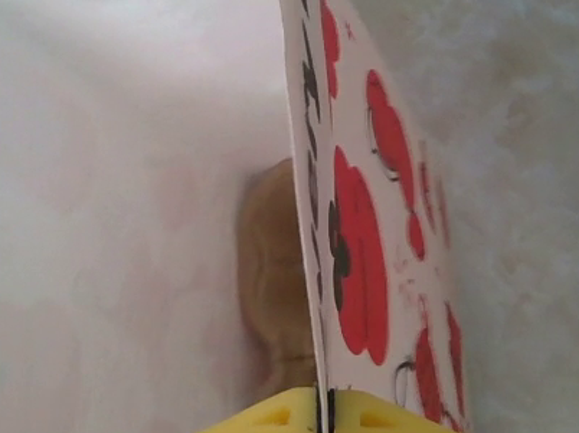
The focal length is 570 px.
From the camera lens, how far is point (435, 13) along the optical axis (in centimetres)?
39.3

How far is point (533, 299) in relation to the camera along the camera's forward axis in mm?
321

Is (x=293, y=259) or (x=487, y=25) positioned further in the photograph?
(x=487, y=25)

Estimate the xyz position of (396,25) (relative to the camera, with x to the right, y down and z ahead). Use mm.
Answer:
(77, -137, 398)

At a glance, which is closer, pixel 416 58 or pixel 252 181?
pixel 252 181

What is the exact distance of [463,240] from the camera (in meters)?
0.341

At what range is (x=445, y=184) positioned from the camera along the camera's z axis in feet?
1.162

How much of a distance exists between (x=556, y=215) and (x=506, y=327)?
7.5 centimetres

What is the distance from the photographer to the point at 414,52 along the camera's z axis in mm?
388

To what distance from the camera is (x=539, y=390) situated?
0.306 metres

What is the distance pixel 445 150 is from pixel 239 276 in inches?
6.24

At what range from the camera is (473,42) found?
0.379m

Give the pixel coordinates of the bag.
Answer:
(360, 230)

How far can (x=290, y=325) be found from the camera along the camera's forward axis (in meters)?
0.291

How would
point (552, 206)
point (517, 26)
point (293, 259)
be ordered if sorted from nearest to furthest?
point (293, 259) < point (552, 206) < point (517, 26)

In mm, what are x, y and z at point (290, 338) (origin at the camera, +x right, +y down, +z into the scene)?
(1, 62, 290)

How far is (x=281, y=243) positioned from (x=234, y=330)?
0.051m

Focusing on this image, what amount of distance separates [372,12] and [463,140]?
0.398 ft

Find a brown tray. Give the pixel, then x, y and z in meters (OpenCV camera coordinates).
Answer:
[271, 281], at (-0.009, 0.034, 0.298)
